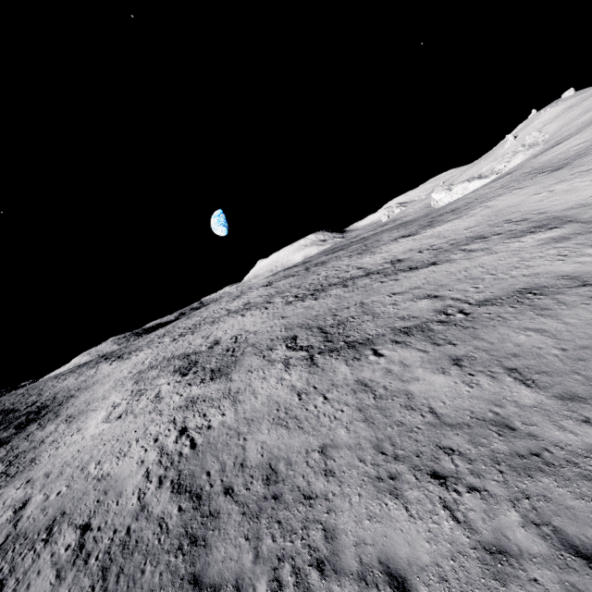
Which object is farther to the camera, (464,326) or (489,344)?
(464,326)

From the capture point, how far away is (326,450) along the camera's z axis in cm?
1163

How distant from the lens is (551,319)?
1385 centimetres

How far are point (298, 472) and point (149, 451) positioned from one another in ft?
33.6

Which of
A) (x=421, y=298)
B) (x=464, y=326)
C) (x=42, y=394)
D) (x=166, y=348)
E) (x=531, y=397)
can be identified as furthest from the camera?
(x=42, y=394)

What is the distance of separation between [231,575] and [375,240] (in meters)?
63.3

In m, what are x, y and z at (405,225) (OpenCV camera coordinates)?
(24.95, -16.11, 67.38)

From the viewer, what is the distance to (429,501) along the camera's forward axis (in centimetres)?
839

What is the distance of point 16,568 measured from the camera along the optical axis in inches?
480

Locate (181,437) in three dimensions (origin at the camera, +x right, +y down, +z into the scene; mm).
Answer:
(-6434, 7997, 16672)

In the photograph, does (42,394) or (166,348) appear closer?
(166,348)

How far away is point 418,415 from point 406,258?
25.5 m

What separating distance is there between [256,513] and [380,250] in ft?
138

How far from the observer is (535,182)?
3800 centimetres

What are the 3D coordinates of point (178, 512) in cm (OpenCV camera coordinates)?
(-453, 839, 1145)

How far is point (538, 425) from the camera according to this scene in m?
9.34

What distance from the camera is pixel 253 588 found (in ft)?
26.1

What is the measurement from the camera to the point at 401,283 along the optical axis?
2661 centimetres

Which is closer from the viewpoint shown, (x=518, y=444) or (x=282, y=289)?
(x=518, y=444)

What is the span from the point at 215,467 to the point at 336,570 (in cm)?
721

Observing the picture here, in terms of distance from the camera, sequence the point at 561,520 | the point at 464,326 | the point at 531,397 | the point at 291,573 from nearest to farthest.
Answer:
1. the point at 561,520
2. the point at 291,573
3. the point at 531,397
4. the point at 464,326

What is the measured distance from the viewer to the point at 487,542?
706 centimetres

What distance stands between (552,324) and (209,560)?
54.3ft
